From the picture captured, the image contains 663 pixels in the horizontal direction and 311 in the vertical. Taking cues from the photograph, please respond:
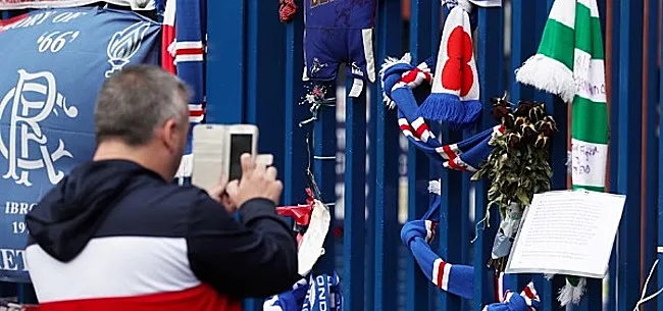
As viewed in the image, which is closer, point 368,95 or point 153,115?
point 153,115

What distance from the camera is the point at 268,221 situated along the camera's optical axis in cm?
606

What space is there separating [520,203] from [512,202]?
0.03m

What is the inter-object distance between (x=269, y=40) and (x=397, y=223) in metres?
0.89

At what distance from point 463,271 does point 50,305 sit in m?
2.18

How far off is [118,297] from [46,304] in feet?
0.98

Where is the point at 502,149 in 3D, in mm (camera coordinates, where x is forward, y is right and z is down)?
(7480, 446, -16)

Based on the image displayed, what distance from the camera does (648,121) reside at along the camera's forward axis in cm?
748

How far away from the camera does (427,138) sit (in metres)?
8.05

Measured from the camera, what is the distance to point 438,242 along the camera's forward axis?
28.2 feet

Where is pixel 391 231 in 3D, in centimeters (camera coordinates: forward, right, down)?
(870, 18, 23)

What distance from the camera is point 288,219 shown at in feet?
30.2

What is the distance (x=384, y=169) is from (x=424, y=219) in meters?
0.28

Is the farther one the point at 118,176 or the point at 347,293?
the point at 347,293

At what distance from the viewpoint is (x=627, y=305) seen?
7297mm

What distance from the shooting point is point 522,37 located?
7.72m

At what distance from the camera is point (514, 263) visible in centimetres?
723

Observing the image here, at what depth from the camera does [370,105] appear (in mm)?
8859

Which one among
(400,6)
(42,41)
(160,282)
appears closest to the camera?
(160,282)

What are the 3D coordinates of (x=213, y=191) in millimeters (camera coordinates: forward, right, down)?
(6297, -259, 79)

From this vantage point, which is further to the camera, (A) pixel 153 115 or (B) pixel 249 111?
(B) pixel 249 111

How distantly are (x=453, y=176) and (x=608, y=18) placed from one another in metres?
0.78

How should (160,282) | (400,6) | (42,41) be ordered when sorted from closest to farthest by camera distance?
(160,282)
(400,6)
(42,41)
